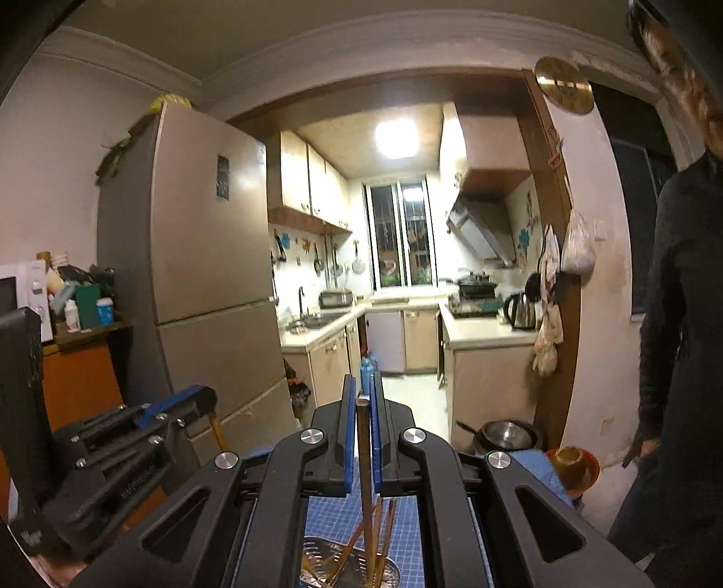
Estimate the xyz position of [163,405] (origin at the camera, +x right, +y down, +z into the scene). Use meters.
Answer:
(-0.132, 0.065, 0.145)

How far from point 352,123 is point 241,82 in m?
0.96

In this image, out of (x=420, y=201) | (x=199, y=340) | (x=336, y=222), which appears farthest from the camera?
(x=420, y=201)

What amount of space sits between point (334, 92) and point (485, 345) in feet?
4.86

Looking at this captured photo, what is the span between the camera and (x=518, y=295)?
137.7 centimetres

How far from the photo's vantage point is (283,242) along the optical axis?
96.43 inches

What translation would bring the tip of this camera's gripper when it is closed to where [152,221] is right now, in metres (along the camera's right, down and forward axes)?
(-0.567, -0.273, 0.450)

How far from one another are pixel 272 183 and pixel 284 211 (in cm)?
22.2

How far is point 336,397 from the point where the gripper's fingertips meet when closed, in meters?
1.96

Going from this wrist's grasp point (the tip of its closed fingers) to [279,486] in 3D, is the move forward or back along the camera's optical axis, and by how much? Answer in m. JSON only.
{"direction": "back", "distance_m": 0.075}

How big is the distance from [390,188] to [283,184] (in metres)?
1.92

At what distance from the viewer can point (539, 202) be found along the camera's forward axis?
3.663 ft

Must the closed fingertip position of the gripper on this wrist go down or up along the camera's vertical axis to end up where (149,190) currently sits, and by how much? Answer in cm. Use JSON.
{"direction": "up", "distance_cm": 36.9}

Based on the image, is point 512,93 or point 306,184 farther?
point 306,184

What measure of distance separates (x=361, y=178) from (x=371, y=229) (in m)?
0.68

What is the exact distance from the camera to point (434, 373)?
114.15 inches

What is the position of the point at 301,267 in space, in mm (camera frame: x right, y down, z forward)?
(-593, -417, 2771)

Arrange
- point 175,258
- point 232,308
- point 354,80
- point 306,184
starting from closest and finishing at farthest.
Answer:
point 175,258, point 232,308, point 354,80, point 306,184

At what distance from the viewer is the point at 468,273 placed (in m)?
2.26

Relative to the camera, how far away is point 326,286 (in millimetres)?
3346

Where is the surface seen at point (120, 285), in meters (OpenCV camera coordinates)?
(-0.814, -0.080, 0.683)

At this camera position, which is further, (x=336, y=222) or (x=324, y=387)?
(x=336, y=222)

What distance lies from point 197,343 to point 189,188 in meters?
0.48

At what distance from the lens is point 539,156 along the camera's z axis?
3.232ft

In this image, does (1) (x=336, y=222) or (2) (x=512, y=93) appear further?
(1) (x=336, y=222)

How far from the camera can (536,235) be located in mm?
1307

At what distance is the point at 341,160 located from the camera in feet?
8.45
